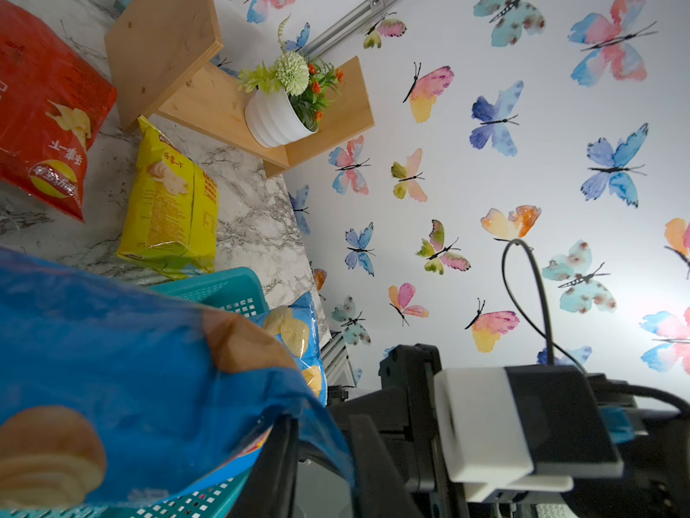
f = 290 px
Relative to the camera, the spot at pixel x=330, y=360 sits at a depth of 0.83 m.
Relative to the camera, the spot at pixel x=625, y=221 sits at a depth of 0.64 m.
Relative to the camera, the spot at pixel x=260, y=127 sits at a depth of 0.59 m.
Relative to the camera, the spot at pixel x=50, y=90 sits at a depth of 0.29 m.
